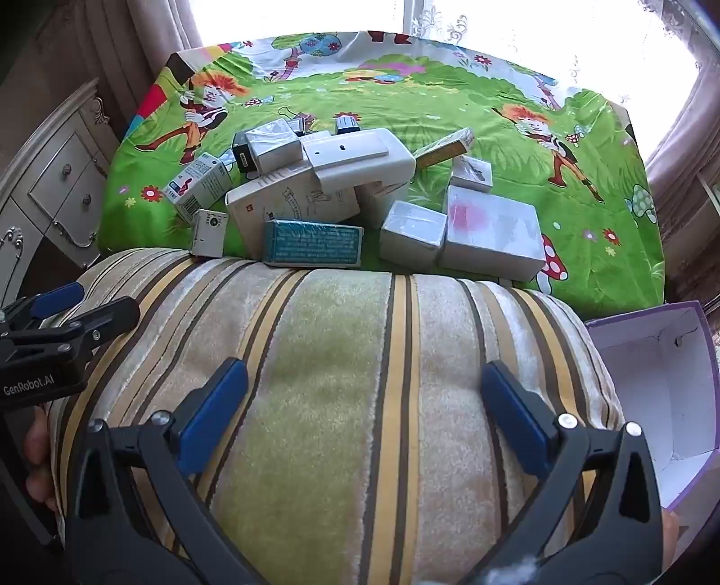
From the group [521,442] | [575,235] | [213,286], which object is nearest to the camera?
[521,442]

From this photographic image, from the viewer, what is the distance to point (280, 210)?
0.641 ft

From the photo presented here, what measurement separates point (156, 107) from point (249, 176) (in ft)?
0.89

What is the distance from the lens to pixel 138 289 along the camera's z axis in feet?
0.46

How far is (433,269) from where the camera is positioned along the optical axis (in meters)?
0.23

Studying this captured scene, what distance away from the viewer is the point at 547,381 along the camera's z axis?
0.350 feet

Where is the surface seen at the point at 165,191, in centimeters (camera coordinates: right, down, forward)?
(-21.0, -9.3, 22.6)

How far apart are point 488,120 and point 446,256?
31.4 cm

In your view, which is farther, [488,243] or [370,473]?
[488,243]

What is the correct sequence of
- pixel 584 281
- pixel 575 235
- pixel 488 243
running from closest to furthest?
pixel 488 243, pixel 584 281, pixel 575 235

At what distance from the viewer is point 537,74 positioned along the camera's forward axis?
452 millimetres

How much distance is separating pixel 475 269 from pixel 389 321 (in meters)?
0.12

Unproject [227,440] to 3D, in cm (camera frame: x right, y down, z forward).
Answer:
(-5.1, 6.0, 8.1)

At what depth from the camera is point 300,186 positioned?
194mm

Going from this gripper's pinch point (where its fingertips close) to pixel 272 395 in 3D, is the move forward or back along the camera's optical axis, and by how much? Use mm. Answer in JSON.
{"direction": "back", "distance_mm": 30}

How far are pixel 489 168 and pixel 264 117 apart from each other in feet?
1.09

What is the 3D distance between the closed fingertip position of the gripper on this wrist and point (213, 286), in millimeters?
99

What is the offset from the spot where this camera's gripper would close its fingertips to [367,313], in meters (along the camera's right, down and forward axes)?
(0.001, -0.020, 0.004)

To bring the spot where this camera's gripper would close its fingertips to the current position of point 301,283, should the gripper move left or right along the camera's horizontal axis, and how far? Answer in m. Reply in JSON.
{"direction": "left", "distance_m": 0.037}

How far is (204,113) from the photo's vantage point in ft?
1.19

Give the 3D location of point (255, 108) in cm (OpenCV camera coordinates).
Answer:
(-18.4, -29.1, 37.9)

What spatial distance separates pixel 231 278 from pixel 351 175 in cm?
11.0

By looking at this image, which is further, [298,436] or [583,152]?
[583,152]

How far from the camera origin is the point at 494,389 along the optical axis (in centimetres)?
9.4

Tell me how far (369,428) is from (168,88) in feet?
1.84

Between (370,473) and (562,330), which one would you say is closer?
(370,473)

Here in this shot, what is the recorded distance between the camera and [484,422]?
9.0cm
